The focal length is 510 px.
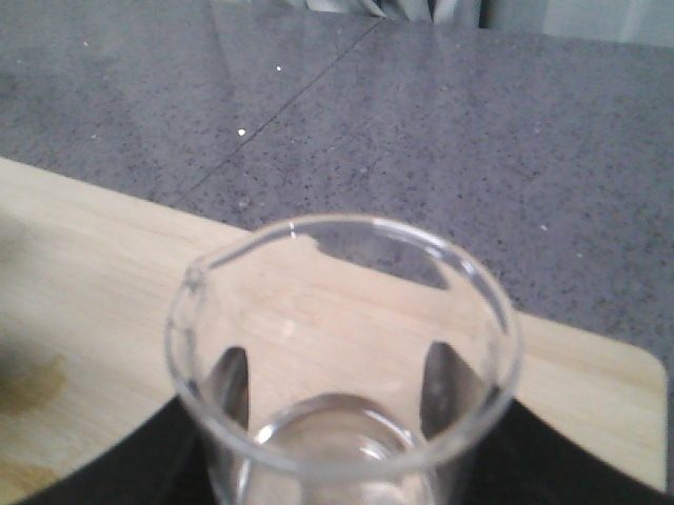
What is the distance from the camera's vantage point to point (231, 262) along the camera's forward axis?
0.092 meters

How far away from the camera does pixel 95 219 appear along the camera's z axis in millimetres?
231

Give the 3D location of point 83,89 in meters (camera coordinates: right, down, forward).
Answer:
(-0.188, -0.111, 0.381)

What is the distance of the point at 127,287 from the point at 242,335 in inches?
4.63

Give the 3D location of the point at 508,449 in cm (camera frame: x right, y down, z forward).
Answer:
(2.3, 2.9, 7.3)

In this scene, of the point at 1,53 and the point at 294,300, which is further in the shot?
the point at 1,53

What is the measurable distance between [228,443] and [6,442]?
112mm

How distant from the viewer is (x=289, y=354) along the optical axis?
0.343ft

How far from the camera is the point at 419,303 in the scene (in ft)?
0.354

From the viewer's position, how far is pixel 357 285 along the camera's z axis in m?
0.102

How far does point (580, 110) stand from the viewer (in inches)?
12.87

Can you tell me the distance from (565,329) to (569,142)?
16.3cm

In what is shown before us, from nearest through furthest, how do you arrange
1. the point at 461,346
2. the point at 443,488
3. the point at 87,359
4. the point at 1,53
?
the point at 443,488 < the point at 461,346 < the point at 87,359 < the point at 1,53

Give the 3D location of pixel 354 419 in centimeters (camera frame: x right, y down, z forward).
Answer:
(0.3, 3.7, 10.7)

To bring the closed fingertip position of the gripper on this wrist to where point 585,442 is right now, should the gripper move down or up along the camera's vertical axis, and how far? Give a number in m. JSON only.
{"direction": "down", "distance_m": 0.023}

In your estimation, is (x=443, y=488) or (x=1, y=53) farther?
(x=1, y=53)

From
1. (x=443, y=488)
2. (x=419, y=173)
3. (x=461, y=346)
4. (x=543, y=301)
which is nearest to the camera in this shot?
(x=443, y=488)

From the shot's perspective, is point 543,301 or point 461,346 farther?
point 543,301

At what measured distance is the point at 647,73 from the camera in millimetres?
364

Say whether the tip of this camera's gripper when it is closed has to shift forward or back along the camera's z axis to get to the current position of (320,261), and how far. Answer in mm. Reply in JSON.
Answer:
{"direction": "back", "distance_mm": 19}

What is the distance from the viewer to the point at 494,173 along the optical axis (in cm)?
27.8

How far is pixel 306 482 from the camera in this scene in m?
0.076

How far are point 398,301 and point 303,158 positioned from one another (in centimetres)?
20.4

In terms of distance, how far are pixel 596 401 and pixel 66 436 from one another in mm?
154

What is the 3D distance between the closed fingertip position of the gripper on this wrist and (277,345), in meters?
0.023

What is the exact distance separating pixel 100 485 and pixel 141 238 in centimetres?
16.6

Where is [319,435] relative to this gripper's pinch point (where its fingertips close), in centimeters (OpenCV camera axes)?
(-0.5, 0.7, -1.2)
